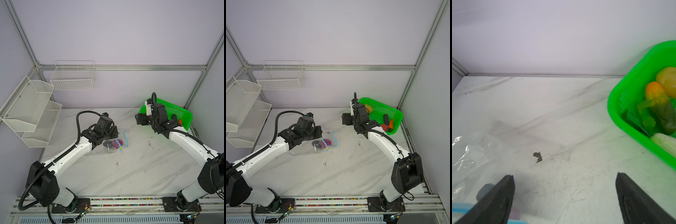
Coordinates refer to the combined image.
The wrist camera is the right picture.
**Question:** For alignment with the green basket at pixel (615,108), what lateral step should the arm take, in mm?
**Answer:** Roughly 116 mm right.

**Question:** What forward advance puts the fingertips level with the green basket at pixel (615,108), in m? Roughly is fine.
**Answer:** 0.18 m more.

